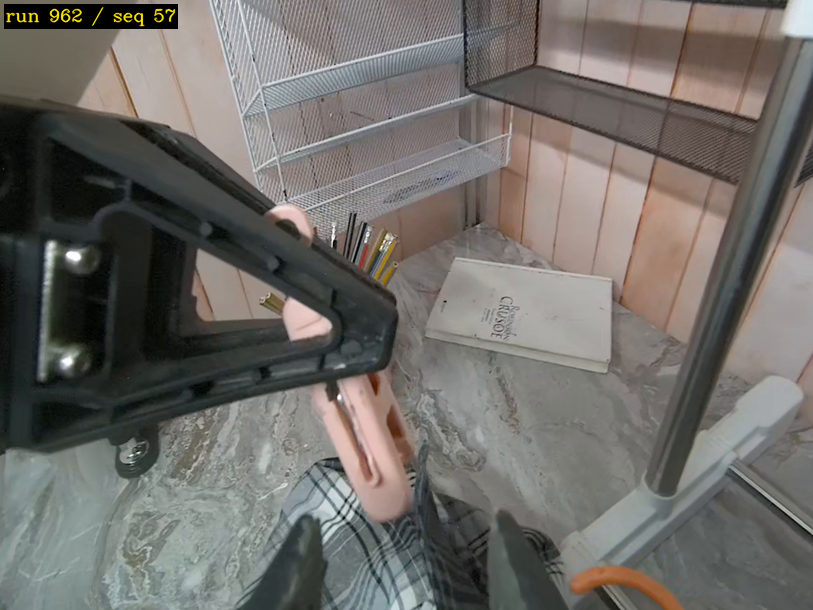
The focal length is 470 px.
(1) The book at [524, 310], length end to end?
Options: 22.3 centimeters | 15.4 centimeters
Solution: 22.3 centimeters
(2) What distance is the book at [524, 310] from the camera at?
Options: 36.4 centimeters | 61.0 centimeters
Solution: 61.0 centimeters
